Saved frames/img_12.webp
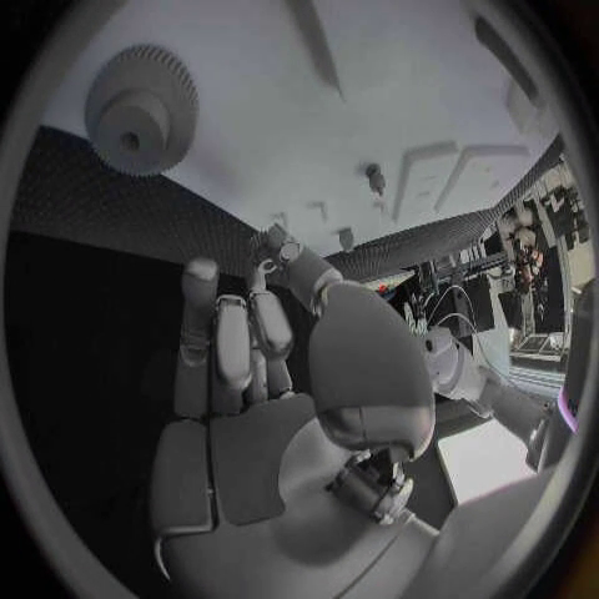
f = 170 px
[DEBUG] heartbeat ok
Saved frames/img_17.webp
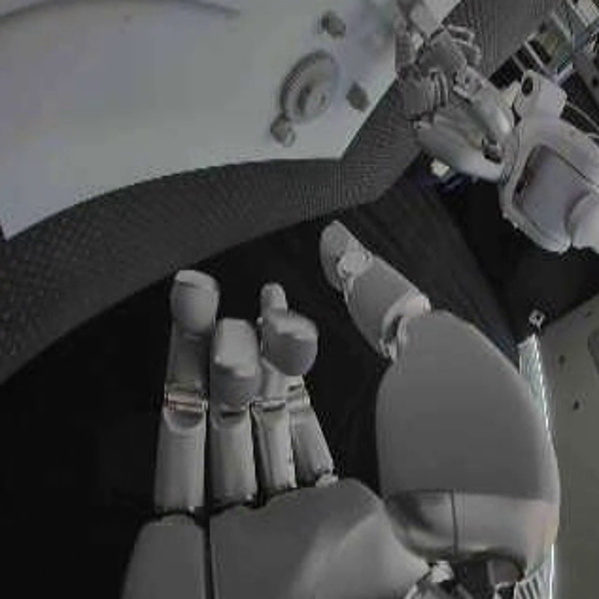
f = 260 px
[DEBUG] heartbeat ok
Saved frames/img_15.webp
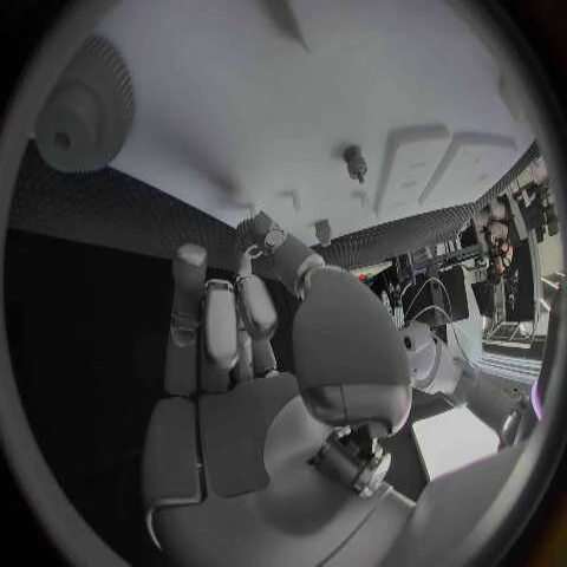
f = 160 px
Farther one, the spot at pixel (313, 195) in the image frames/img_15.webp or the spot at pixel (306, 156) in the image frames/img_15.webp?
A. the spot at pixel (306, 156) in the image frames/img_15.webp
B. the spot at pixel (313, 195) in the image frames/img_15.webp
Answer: B.
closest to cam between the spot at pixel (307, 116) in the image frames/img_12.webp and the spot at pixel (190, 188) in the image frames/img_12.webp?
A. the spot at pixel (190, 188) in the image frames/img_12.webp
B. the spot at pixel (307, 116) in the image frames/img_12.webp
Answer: B.
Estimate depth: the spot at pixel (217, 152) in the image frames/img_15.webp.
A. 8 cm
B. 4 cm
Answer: A.
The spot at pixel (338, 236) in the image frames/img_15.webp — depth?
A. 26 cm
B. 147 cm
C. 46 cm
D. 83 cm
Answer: A.
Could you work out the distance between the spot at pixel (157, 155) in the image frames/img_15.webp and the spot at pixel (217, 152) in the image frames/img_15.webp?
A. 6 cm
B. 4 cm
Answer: B.
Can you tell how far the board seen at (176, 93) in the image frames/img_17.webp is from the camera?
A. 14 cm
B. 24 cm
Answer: A.
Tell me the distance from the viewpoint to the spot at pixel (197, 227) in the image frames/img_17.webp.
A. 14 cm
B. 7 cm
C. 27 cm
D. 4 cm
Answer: C.
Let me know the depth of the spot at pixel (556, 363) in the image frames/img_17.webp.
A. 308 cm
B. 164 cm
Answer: B.
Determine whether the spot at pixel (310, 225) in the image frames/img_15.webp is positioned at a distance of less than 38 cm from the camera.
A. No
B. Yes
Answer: B.
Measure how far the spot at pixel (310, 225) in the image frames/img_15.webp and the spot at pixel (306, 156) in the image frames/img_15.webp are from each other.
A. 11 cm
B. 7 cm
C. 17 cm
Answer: A.
